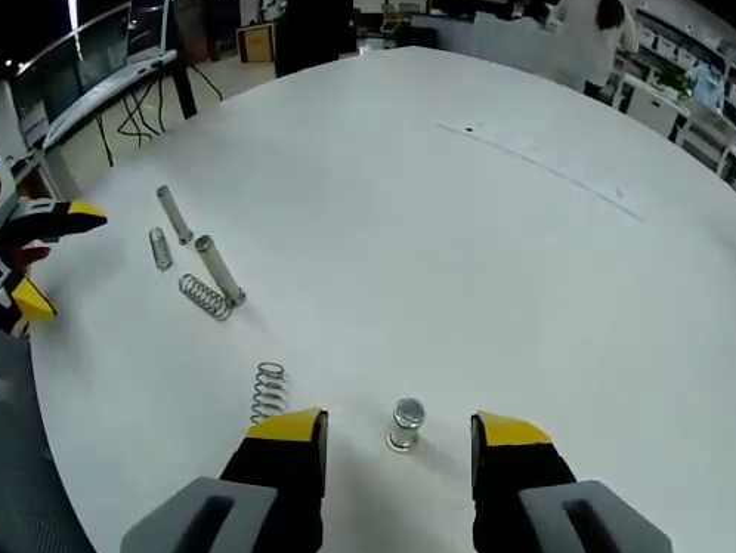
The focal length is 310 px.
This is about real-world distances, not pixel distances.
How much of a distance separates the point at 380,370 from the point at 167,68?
57.6cm

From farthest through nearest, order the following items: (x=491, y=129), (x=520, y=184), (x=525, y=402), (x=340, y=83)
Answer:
(x=340, y=83) > (x=491, y=129) > (x=520, y=184) > (x=525, y=402)

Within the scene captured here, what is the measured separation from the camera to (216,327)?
0.643 ft

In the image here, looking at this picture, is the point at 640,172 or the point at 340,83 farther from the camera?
the point at 340,83

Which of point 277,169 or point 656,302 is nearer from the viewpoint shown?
point 656,302

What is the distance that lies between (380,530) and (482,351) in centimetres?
12.0

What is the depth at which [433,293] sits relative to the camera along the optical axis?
0.681 feet

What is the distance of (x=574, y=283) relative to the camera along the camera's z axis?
208mm

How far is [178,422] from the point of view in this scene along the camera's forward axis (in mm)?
152

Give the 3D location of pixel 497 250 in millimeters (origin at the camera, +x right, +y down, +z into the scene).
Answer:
(101, -21, 231)

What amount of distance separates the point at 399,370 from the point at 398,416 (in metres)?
0.070

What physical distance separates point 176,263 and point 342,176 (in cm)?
17.8

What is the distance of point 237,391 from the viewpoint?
0.549 feet

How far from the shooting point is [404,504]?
12.5 centimetres

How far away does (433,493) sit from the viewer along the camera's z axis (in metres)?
0.128

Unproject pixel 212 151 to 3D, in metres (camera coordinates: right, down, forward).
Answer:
(-0.216, -0.170, 0.367)

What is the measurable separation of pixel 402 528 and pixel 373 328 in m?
0.119

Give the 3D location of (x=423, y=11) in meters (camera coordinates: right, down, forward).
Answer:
(0.786, -4.322, 3.667)

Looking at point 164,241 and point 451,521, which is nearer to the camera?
point 451,521

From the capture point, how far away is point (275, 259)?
233 millimetres

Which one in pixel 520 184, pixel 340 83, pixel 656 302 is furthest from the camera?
pixel 340 83

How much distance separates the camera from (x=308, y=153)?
1.108 feet

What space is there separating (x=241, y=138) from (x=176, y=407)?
14.10 inches
